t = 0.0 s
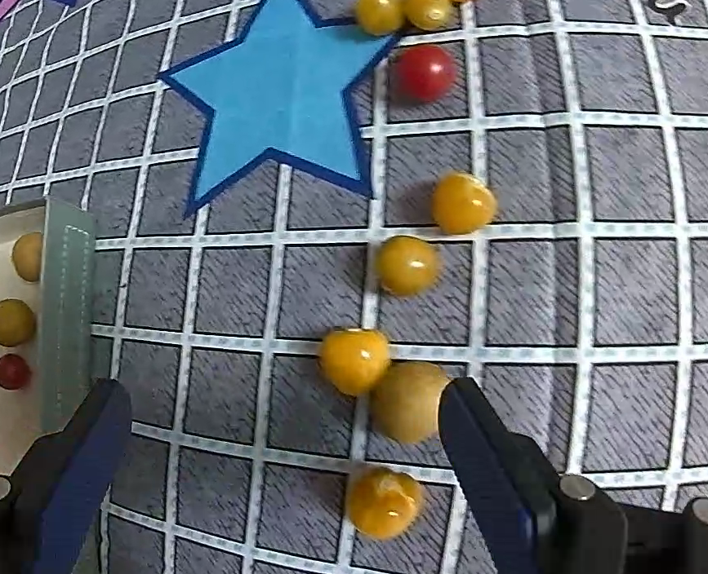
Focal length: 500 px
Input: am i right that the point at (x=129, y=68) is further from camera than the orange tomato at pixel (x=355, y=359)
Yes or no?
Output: Yes.
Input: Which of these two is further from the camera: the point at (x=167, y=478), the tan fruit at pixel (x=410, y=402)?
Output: The point at (x=167, y=478).
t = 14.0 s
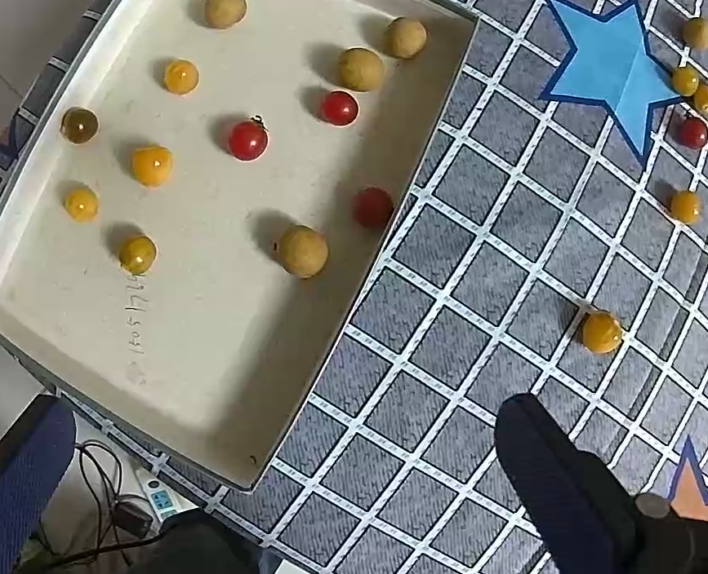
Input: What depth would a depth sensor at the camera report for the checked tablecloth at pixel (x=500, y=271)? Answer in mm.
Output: 280mm.
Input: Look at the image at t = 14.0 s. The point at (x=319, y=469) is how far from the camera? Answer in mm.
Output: 273mm.
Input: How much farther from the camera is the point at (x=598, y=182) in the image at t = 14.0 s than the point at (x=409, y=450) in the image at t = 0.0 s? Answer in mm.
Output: 112mm.
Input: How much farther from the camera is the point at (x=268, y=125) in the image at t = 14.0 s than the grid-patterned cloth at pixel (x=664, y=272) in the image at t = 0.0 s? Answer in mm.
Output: 122mm.
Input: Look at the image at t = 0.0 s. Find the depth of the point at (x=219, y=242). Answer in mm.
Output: 208mm.
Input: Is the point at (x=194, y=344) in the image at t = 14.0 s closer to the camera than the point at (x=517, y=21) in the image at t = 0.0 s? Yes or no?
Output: No.
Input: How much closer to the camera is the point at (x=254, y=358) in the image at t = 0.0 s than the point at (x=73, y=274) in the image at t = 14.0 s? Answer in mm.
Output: 74mm.
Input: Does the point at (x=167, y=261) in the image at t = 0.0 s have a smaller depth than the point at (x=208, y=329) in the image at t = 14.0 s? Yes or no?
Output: Yes.
